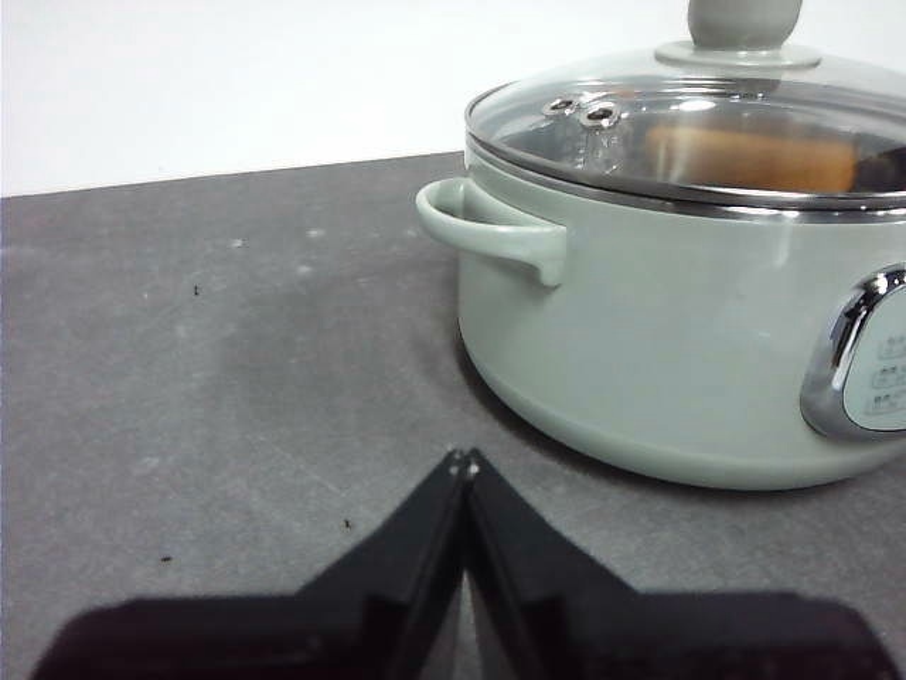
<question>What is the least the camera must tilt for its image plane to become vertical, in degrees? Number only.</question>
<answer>32</answer>
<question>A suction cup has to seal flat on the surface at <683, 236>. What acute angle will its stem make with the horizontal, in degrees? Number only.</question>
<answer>4</answer>
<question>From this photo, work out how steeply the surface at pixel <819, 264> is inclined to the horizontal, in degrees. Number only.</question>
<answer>83</answer>
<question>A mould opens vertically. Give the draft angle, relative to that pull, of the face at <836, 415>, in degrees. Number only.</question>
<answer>12</answer>
